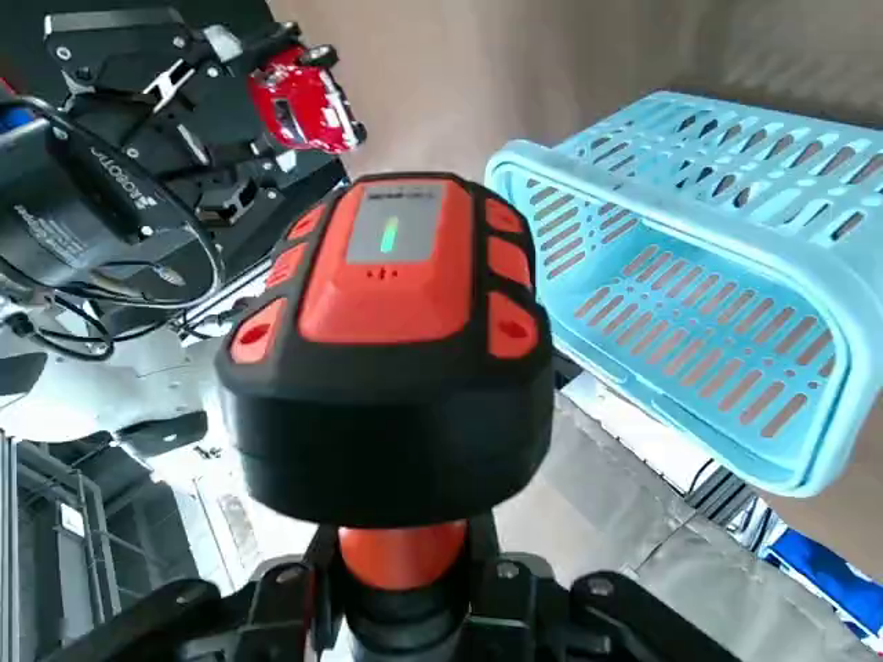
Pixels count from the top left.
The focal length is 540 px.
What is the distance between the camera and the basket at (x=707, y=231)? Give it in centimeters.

About 30.6 centimeters

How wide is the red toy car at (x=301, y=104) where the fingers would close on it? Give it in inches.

About 2.3 inches

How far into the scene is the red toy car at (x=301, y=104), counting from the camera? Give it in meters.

About 0.342 meters

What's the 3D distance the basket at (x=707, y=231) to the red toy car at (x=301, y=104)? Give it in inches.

About 10.3 inches

